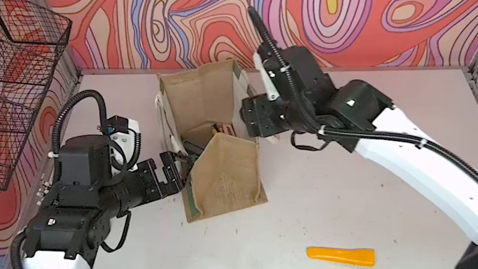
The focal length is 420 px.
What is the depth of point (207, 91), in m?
0.964
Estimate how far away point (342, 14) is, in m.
1.131
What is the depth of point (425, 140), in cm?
48.8
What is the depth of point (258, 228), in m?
0.934
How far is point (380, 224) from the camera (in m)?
0.932
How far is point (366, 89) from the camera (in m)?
0.542
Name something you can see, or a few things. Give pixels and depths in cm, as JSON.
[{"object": "orange utility knife", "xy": [348, 256], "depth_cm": 88.1}]
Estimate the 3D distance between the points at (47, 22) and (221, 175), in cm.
47.9
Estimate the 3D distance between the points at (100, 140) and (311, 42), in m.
0.757
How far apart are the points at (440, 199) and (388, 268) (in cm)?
44.9
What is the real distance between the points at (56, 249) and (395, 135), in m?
0.418
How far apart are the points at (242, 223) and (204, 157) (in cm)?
24.3
